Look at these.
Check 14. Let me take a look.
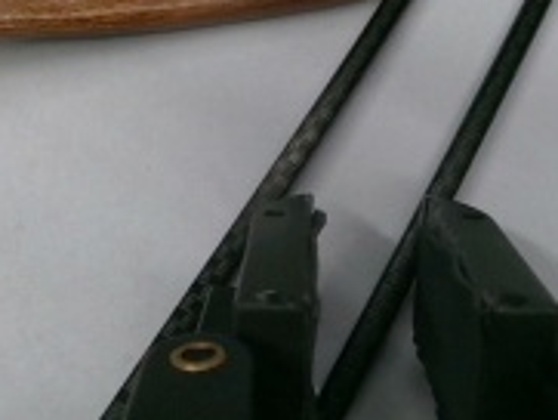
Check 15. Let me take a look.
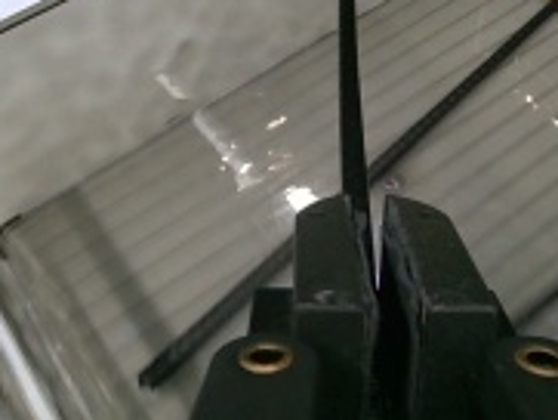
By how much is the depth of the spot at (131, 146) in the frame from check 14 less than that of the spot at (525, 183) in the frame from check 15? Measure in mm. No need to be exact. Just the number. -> 119
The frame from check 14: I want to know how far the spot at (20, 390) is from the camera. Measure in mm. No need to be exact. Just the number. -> 106
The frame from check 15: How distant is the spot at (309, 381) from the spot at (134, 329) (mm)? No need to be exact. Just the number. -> 167
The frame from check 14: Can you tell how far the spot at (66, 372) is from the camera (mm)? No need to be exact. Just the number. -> 106
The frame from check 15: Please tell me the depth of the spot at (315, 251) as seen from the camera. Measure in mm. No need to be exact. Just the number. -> 87
